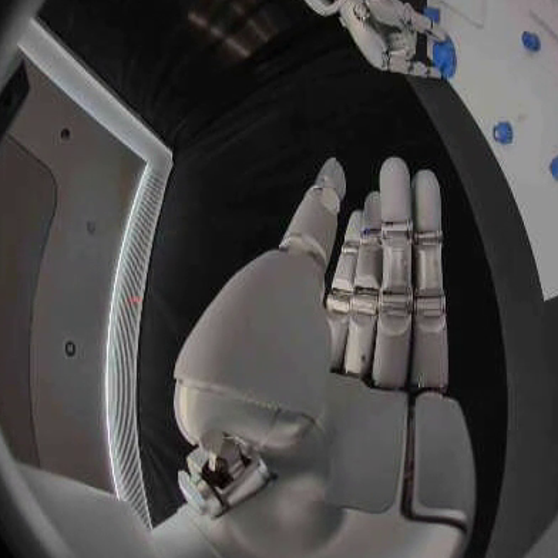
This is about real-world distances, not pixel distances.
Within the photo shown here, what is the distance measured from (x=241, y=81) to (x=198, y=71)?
33.6 centimetres

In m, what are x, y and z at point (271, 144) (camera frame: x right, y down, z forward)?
(-0.053, -0.566, 0.936)

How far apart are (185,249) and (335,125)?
95.2cm

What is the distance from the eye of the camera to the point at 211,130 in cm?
135.6

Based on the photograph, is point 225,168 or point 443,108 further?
point 225,168

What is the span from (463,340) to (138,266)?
1.733 m

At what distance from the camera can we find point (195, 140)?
144.5 centimetres

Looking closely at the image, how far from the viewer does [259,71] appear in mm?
1134

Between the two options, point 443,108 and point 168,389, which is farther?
point 168,389

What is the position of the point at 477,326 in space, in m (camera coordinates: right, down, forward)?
(0.506, 0.115, 0.333)

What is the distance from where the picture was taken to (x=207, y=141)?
132.9 centimetres

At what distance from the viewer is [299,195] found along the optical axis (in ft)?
2.468

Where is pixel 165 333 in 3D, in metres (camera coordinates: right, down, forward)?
(-0.632, 0.249, 0.987)

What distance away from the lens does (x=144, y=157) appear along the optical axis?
4.201ft

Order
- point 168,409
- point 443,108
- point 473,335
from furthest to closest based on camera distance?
point 168,409
point 473,335
point 443,108

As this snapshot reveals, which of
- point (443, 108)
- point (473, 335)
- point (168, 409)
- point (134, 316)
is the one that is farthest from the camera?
point (134, 316)

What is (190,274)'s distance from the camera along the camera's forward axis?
0.989 meters

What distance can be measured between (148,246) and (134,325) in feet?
1.539

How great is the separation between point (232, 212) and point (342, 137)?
1.940 feet

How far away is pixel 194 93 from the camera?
1.191 meters

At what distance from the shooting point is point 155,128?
135.1cm

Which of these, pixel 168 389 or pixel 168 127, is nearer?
pixel 168 389

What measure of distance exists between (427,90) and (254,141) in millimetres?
951
